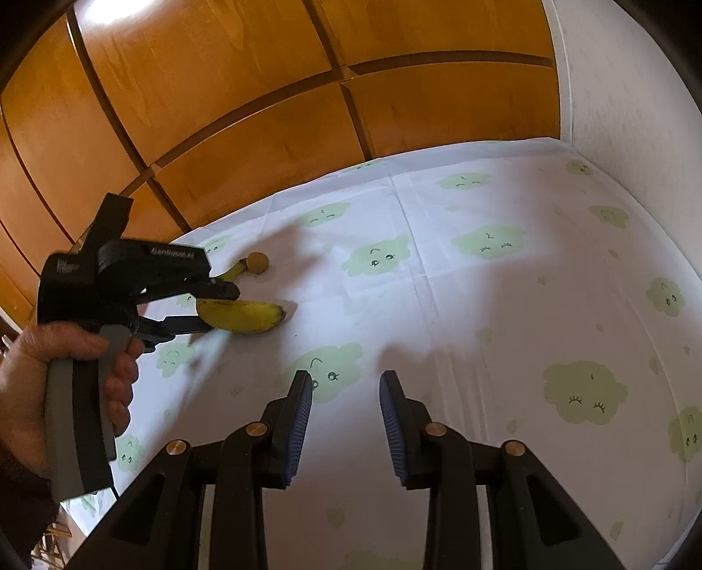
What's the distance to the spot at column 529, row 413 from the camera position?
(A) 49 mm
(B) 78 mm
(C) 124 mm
(C)
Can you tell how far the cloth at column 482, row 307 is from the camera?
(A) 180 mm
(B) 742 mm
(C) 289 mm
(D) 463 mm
(A)
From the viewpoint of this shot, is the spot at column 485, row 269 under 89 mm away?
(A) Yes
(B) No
(B)
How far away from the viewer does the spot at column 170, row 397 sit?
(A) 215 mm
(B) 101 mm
(A)
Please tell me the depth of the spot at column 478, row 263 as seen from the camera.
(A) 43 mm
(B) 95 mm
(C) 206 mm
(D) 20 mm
(C)
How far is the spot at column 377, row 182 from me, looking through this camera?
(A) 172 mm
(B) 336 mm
(B)
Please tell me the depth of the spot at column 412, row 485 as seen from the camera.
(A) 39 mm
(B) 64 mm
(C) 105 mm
(B)
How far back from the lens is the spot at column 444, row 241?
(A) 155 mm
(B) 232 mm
(B)
